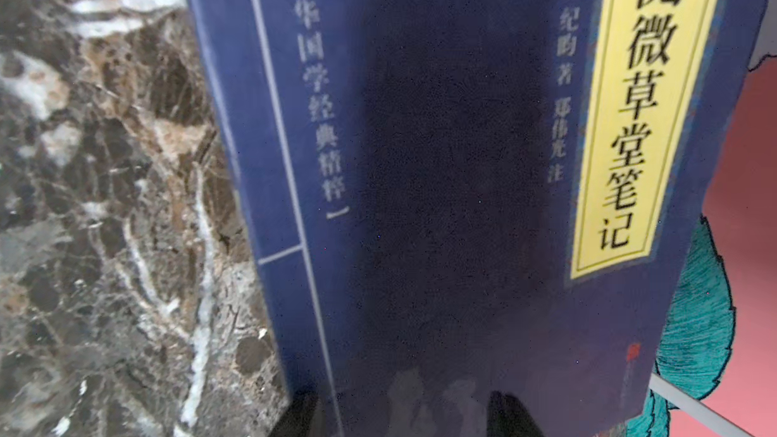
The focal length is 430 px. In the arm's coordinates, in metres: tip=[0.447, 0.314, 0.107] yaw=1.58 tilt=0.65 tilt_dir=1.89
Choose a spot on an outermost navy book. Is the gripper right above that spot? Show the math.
Outermost navy book: pixel (480, 6)
Going straight down, the gripper lands at: (369, 390)
Error right in the image ≈ 0.021 m
Error up in the image ≈ 0.081 m
Image right, in the arm's axes = (cos(yaw), sin(yaw)) = (cos(1.58), sin(1.58)) = (-0.009, 1.000)
Image up, in the arm's axes = (-sin(yaw), cos(yaw)) = (-1.000, -0.009)
Move = error right × image right + error up × image up = 0.021 × (-0.009, 1.000) + 0.081 × (-1.000, -0.009) = (-0.081, 0.020) m
New position = tip + move = (0.447, 0.314) + (-0.081, 0.020) = (0.366, 0.334) m
Length of the move = √((-0.081)² + 0.020²) = 0.083 m
Lined up (within 0.02 m)? 0.083 ≥ 0.02, so no
